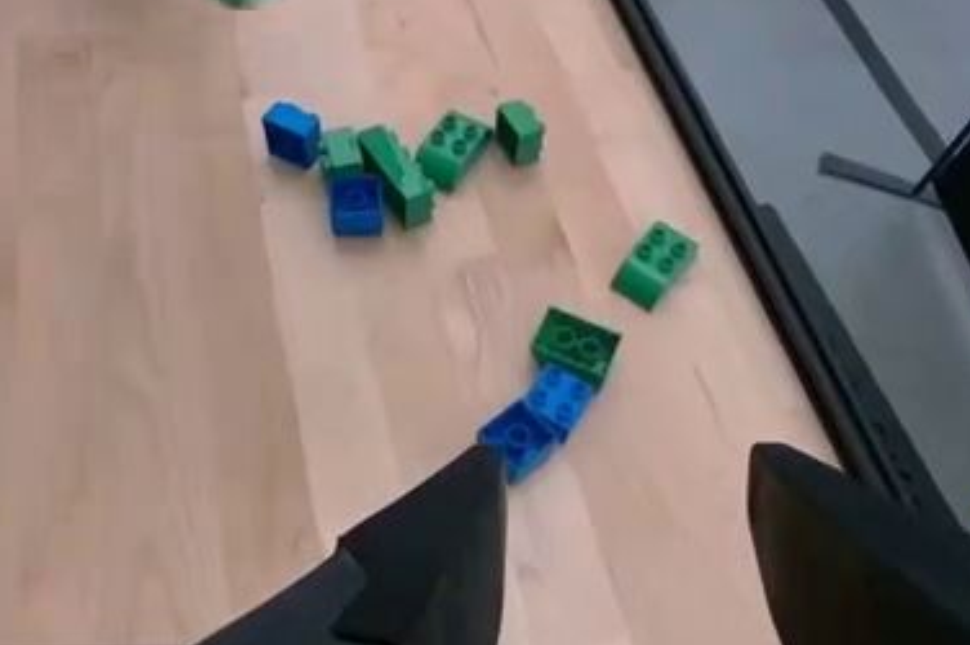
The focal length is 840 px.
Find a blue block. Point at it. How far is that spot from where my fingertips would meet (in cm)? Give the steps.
Where the fingertips would meet: pixel (636, 481), depth: about 10.9 cm
Blue block: pixel (524, 445), depth: about 45.5 cm
Forward = object depth - fingertip depth = 45.5 - 10.9 = 34.6 cm
Right of the fingertips: about -2.7 cm
Down from the fingertips: about 3.9 cm
Distance = sqrt(forward^2 + right^2 + down^2) = sqrt(34.6^2 + (-2.7)^2 + 3.9^2) = 34.9 cm
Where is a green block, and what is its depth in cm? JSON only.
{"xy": [661, 256], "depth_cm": 54.0}
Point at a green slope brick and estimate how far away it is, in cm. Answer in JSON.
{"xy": [455, 145], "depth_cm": 55.8}
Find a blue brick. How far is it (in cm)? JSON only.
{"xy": [558, 398], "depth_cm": 47.3}
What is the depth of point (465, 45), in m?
0.642
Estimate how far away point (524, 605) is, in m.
0.431
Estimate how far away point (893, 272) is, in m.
1.745
